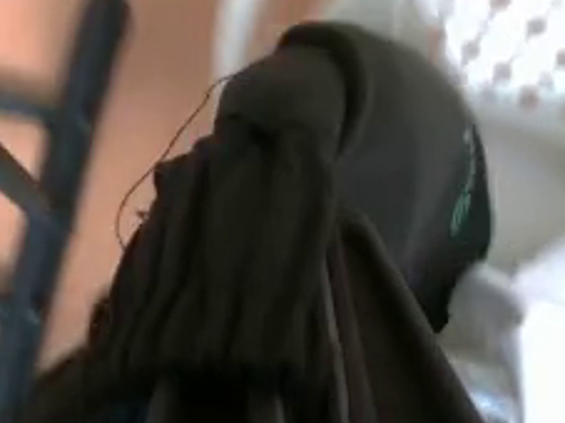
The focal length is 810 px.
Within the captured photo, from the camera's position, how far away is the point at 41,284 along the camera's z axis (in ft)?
2.08

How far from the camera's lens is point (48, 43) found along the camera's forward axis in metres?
0.71

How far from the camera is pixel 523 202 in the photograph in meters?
0.67

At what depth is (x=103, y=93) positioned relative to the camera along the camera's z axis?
684mm

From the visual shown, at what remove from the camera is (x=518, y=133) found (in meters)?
0.67

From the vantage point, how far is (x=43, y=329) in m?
0.63

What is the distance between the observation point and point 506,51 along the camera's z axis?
0.56 meters
